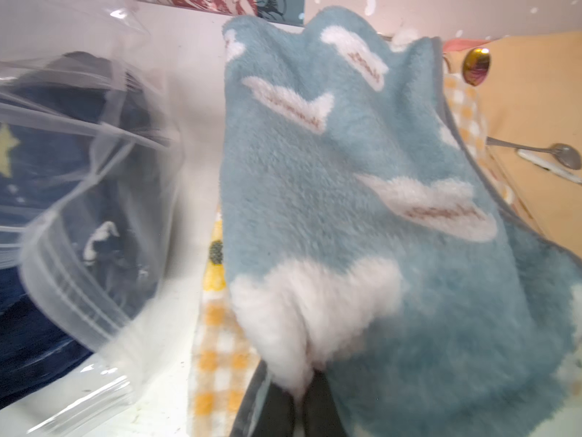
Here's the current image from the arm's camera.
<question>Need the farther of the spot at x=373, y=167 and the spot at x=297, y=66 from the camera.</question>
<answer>The spot at x=297, y=66.</answer>
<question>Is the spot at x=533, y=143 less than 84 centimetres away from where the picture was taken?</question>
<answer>Yep.</answer>
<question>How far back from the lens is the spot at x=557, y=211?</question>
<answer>31.6 centimetres.</answer>
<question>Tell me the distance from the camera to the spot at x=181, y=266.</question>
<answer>29.2 centimetres.</answer>
